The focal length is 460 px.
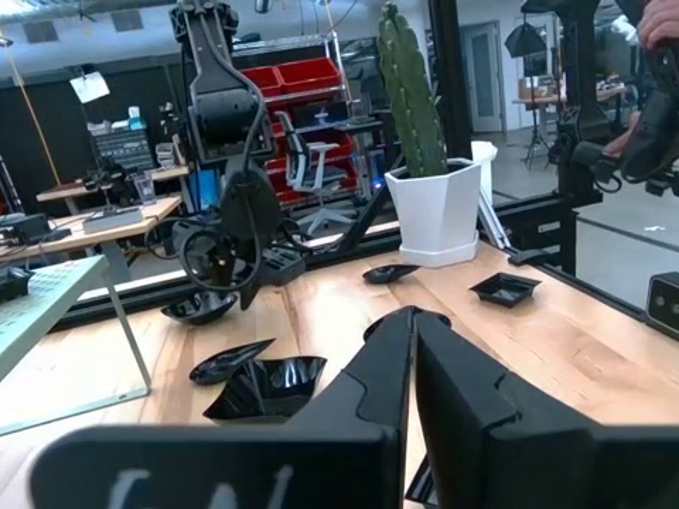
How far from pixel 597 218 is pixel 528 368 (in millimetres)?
3470

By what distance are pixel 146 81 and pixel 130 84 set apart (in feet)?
0.372

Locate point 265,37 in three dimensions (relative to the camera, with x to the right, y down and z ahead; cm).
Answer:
(-59.5, -175.8, 376.1)

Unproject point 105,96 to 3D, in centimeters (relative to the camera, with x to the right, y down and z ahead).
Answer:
(-175.1, -118.4, 356.0)

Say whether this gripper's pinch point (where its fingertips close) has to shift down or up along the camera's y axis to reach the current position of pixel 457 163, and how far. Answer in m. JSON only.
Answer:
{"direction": "up", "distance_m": 0.160}

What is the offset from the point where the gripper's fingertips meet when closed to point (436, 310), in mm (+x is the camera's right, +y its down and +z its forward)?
(100, 48, 442)

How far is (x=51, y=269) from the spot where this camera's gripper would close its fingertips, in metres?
0.415

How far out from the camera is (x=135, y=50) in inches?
141.14

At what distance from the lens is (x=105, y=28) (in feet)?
11.524

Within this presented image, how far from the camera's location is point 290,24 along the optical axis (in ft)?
12.487

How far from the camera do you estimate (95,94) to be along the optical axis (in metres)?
3.508

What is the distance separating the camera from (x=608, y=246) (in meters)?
2.814

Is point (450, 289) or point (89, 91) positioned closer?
point (450, 289)

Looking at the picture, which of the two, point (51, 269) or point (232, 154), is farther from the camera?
point (232, 154)

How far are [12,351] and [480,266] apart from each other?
0.550 m

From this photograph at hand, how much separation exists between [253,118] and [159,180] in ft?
10.784

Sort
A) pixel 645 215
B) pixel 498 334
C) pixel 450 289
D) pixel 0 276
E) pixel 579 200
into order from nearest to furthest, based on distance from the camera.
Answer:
pixel 0 276 < pixel 498 334 < pixel 450 289 < pixel 579 200 < pixel 645 215

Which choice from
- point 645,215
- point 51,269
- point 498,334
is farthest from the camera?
point 645,215

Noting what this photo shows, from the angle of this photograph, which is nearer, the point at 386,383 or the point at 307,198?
the point at 386,383

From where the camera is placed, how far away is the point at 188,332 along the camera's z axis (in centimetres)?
62.1

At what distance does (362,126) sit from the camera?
354.3 cm

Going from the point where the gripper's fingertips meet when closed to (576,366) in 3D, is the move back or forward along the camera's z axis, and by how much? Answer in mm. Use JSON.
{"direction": "forward", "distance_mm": 285}

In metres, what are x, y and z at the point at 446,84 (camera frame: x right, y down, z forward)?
(0.172, -0.274, 0.726)

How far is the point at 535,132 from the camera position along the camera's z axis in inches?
160.82

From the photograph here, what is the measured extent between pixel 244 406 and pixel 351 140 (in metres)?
3.436

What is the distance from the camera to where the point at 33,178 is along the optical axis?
3.477 m

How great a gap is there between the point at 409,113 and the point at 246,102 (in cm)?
25.2
